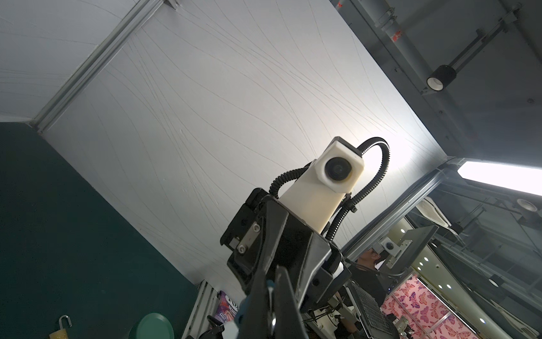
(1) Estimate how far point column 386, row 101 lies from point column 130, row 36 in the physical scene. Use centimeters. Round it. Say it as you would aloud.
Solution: eighty-six centimetres
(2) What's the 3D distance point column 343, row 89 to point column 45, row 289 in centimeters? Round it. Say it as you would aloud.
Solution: eighty-eight centimetres
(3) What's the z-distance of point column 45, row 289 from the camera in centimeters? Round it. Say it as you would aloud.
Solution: forty-one centimetres
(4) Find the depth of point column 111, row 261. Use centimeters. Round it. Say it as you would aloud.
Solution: fifty-five centimetres
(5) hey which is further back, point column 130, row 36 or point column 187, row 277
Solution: point column 187, row 277
